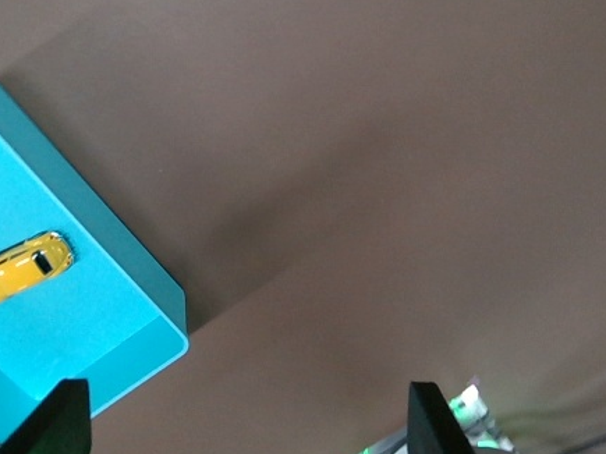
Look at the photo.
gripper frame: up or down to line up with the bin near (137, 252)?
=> down
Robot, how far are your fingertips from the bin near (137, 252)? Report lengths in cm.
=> 40.7
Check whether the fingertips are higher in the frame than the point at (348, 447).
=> yes
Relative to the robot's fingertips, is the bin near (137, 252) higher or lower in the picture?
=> higher
